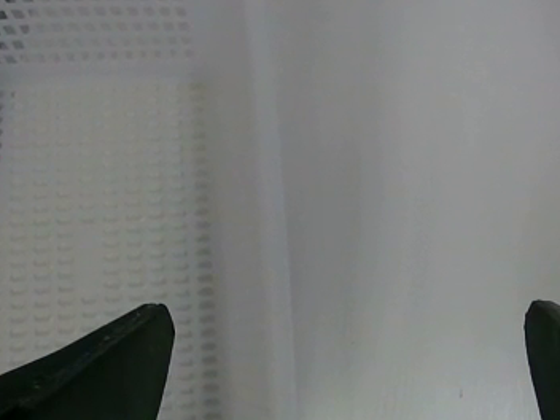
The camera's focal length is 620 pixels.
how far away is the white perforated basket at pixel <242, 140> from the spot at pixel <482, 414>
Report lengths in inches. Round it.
~10 in
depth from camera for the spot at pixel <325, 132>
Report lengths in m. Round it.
~0.47 m
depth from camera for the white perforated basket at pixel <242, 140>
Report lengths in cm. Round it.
~39 cm
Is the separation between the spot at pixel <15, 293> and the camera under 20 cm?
no
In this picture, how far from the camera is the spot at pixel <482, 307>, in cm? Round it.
~45 cm
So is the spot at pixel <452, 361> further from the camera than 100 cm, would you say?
no
